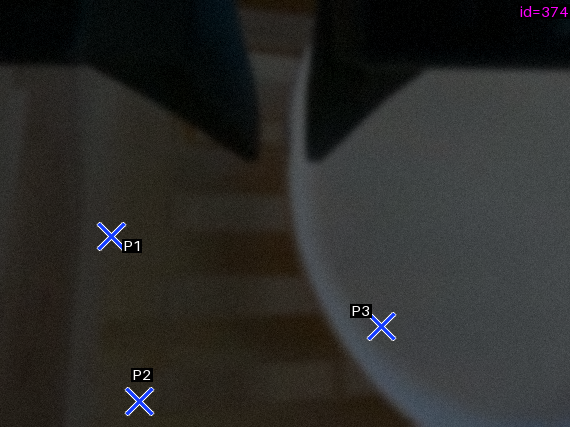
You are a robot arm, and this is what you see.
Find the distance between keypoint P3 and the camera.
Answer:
I'd say 11.8 centimetres.
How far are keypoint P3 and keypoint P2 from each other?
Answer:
Best guess: 21.2 centimetres.
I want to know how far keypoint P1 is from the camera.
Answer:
About 27.9 centimetres from the camera.
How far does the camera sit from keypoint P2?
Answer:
26.3 centimetres from the camera.
